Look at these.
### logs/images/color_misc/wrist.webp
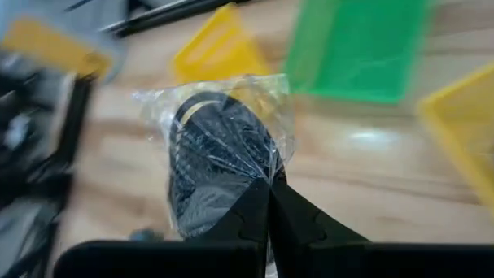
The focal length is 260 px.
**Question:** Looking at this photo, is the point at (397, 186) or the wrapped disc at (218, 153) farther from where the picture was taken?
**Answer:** Given the point at (397, 186) and the wrapped disc at (218, 153), the farther one from the lens is the point at (397, 186).

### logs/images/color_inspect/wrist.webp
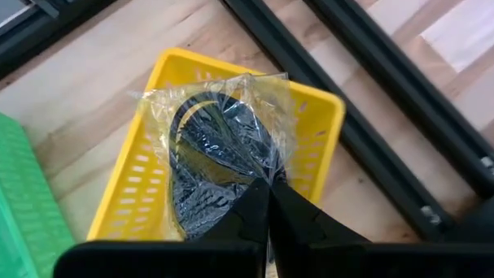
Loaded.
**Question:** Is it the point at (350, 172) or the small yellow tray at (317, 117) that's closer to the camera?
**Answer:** When the point at (350, 172) and the small yellow tray at (317, 117) are compared by distance to the camera, the closer is the small yellow tray at (317, 117).

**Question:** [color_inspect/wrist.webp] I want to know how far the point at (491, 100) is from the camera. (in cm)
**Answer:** The distance between the lens and the point at (491, 100) is 20.5 cm.

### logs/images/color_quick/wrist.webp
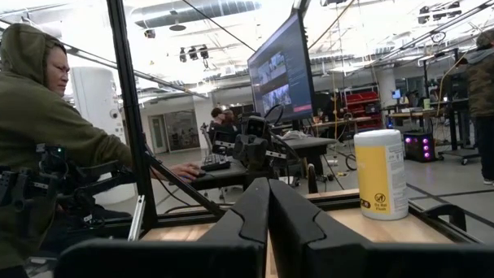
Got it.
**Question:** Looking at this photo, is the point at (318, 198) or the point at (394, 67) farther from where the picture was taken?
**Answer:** In terms of distance to the camera, between the point at (318, 198) and the point at (394, 67) the larger belongs to the point at (394, 67).

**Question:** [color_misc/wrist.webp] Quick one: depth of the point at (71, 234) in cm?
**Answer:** Seen from the camera, the point at (71, 234) lies at a depth of 55.1 cm.

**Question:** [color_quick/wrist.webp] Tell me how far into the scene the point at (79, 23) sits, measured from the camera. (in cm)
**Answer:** The camera is separated from the point at (79, 23) by 326.6 cm.

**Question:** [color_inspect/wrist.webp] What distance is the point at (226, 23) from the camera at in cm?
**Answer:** Judging by eye, the point at (226, 23) is 22.4 cm from the camera.

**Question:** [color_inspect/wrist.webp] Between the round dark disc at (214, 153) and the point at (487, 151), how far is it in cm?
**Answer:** Taking depth into account, the point at (487, 151) and the round dark disc at (214, 153) are 19.1 cm apart.

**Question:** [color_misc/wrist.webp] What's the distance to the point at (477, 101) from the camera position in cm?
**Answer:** Measured from the camera, the point at (477, 101) is 20.2 cm away.

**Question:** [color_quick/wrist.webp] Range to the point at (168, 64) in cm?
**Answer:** Measured from the camera, the point at (168, 64) is 480.5 cm away.

